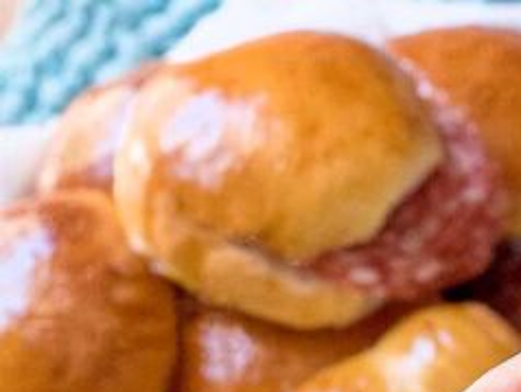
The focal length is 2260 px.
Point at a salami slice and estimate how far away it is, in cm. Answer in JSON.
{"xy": [432, 222], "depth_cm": 51.3}
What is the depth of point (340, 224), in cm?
49.8
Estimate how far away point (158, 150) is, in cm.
50.6
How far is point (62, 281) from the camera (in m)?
0.519
